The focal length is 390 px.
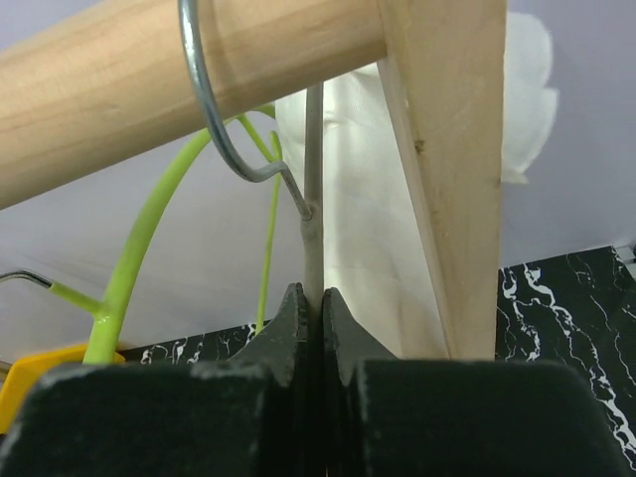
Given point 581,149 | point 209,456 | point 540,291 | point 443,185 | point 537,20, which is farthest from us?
point 540,291

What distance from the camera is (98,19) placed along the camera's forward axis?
0.067m

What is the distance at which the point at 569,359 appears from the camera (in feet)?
1.687

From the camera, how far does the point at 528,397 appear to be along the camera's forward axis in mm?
32

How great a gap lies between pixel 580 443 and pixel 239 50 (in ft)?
0.223

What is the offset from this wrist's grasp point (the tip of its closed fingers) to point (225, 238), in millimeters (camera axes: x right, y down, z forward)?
(-125, -26, 362)

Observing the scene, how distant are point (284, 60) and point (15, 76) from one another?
0.159 ft

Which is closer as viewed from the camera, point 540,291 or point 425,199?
point 425,199

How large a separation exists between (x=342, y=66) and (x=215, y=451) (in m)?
0.063

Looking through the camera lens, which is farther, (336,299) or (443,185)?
(336,299)

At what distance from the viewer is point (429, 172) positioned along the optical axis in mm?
79

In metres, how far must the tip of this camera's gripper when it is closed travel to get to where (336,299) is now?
0.025

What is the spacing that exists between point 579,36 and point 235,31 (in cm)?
37.3

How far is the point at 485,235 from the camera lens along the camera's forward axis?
0.329 ft

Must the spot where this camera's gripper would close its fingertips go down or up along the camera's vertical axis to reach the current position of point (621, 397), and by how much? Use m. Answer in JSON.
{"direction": "down", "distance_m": 0.170}

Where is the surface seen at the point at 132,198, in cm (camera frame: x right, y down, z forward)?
(-21.6, -5.1, 44.2)

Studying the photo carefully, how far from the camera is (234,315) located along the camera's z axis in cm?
69.4

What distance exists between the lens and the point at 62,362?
0.771 meters

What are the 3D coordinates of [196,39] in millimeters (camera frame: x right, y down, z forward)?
(-20, -32, 62)

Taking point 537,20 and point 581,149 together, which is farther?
point 581,149

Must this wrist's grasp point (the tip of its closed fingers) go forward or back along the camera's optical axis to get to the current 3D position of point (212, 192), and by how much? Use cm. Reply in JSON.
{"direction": "forward", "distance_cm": 29.3}

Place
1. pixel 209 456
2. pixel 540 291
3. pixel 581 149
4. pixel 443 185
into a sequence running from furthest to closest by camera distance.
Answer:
pixel 540 291
pixel 581 149
pixel 443 185
pixel 209 456

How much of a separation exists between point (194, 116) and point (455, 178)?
0.054 meters

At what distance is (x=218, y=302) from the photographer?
65.2 cm

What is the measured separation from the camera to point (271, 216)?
0.473 m

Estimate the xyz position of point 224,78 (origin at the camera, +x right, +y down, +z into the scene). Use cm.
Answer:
(-1.7, -2.9, 6.8)

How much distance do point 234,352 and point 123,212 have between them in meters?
0.344
